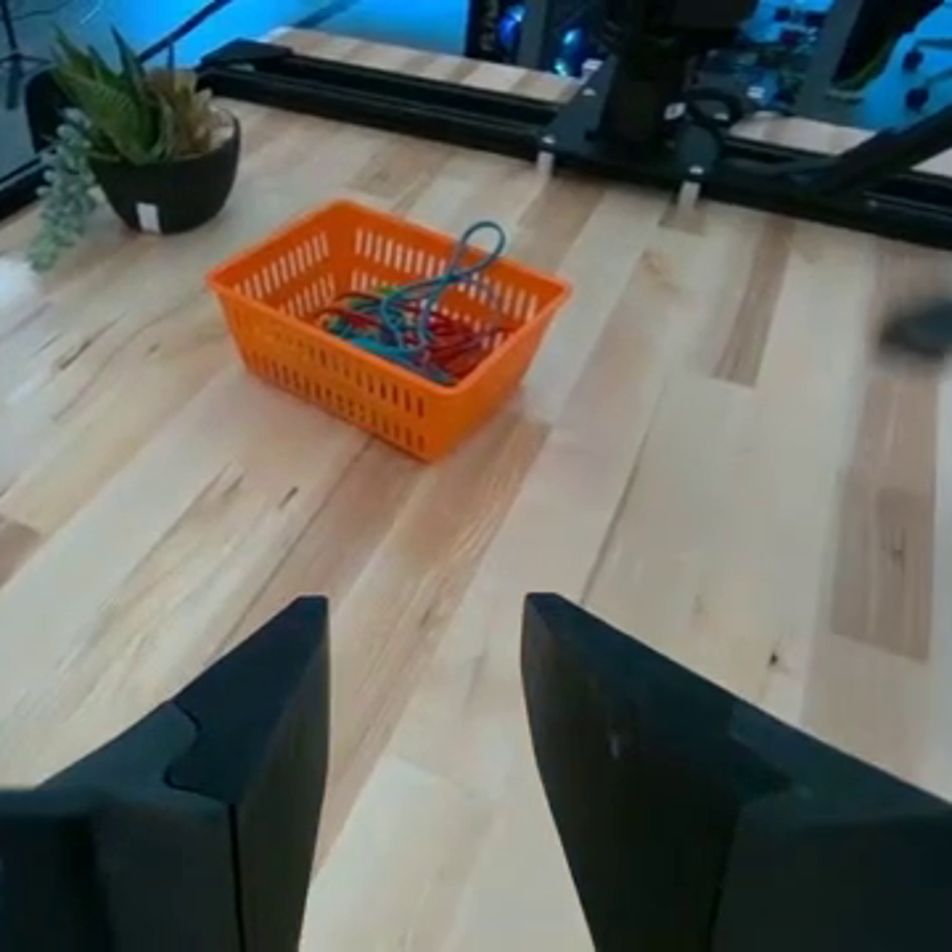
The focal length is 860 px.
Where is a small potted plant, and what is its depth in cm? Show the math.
Pixel: (149, 141)
Edge pixels: (46, 148), (235, 168)
Size in the image = √((235 - 46)² + (168 - 148)²) = 190 px
Actual size ≈ 12.0 cm
Depth = focal length × actual size / size in the image = 860 × 12.0 / 190 = 54.3 cm
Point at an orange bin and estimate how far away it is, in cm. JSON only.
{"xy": [347, 249], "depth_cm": 49.6}
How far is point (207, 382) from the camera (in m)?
0.462
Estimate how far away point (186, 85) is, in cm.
53.3
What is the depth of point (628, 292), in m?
0.528
